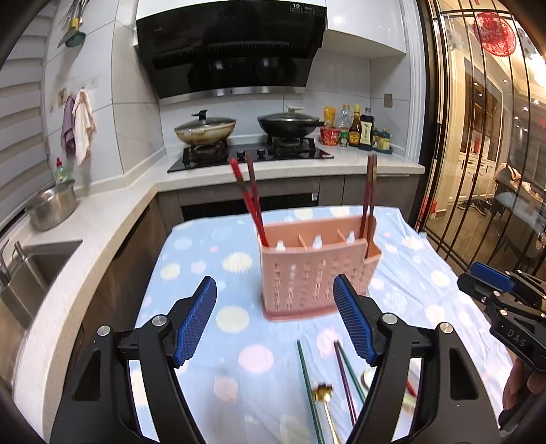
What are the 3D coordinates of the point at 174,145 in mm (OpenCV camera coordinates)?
(-646, -496, 1197)

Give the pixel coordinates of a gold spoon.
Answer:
(325, 400)

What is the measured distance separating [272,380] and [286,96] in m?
1.385

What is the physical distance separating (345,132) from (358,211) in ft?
2.664

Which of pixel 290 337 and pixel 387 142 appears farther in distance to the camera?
pixel 387 142

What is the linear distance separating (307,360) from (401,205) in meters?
1.076

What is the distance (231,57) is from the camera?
2.785 feet

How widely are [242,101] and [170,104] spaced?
18.16 inches

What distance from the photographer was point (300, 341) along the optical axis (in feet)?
0.909

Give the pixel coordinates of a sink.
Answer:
(30,273)

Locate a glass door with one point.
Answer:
(478, 153)

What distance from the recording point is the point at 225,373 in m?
0.230

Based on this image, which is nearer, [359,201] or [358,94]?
[359,201]

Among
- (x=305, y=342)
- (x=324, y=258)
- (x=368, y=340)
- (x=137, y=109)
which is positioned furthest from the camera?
(x=137, y=109)

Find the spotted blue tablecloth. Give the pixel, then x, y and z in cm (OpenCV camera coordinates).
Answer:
[204,266], at (-14.4, 9.4, 41.5)

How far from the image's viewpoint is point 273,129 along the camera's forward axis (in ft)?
3.170

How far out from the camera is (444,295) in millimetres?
311

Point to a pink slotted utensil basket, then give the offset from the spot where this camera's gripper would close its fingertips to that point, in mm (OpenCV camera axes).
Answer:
[314,269], offset (53, 26, 130)

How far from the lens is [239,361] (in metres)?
0.248

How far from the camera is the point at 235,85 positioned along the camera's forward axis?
1.022 metres

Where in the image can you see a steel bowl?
(53, 208)

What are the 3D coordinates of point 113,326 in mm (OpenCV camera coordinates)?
(-388, 253, 352)

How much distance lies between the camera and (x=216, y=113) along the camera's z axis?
1145 mm
